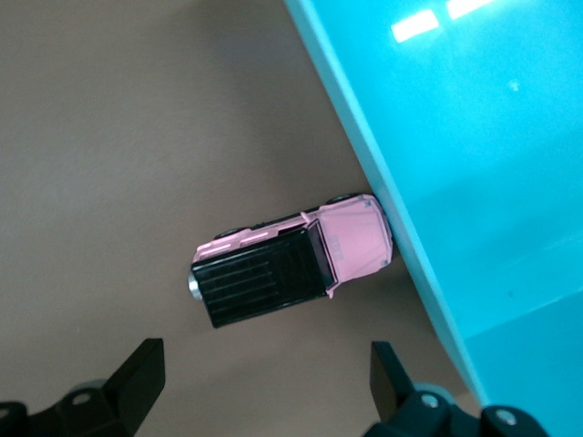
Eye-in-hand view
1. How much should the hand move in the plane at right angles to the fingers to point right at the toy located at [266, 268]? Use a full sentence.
To line the gripper up with the toy located at [266, 268], it should move 0.3 cm left and 3.2 cm up.
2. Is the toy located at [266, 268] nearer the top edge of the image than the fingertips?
Yes.
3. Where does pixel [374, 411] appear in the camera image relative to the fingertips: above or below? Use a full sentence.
In the camera image, pixel [374, 411] is below the fingertips.
